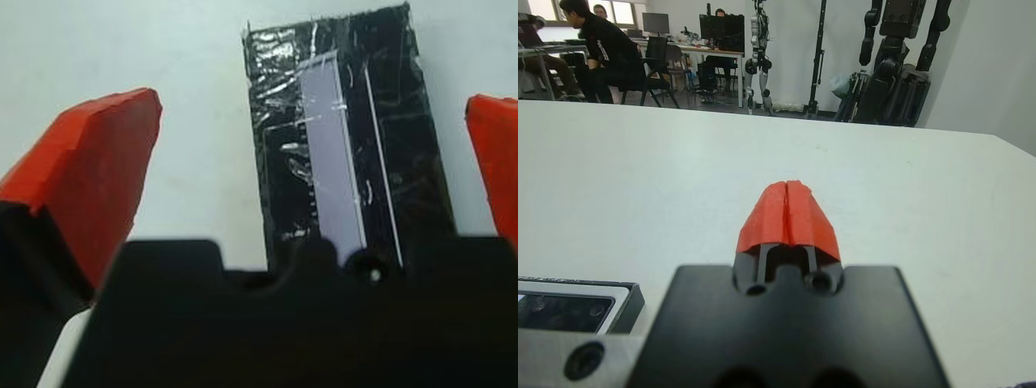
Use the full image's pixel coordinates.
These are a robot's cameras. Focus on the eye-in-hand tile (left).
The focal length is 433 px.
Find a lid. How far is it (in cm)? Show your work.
Pixel: (339, 119)
Edges: (256, 158), (435, 129)
Span in the image = √((435 − 256)² + (158 − 129)²) = 181 px
True span ≈ 5.6 cm
Depth = focal length × true span ÷ span in the image = 433 × 5.6 ÷ 181 = 13.4 cm
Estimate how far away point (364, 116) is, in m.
0.14
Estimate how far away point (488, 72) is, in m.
0.16
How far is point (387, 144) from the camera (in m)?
0.13
